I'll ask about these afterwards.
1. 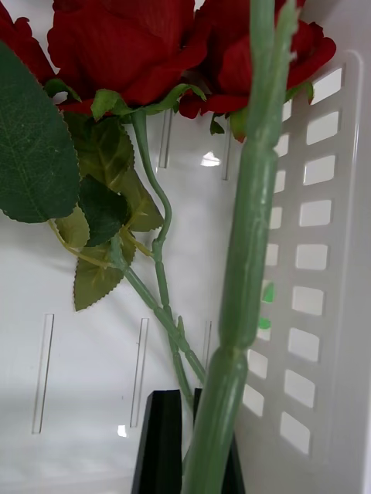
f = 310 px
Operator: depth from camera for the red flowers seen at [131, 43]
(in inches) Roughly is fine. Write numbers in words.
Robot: five inches
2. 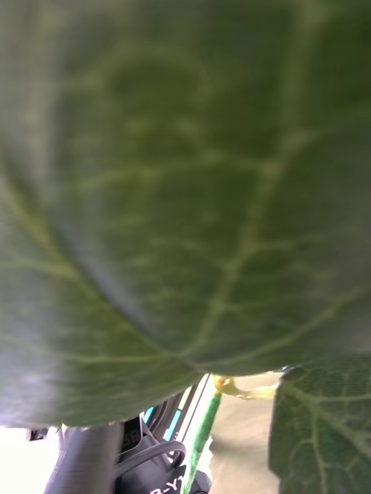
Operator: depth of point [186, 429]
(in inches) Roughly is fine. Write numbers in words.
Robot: sixty-six inches
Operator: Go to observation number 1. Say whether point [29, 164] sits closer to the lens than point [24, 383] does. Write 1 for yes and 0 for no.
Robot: 1
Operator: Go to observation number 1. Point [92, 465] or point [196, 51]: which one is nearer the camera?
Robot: point [196, 51]
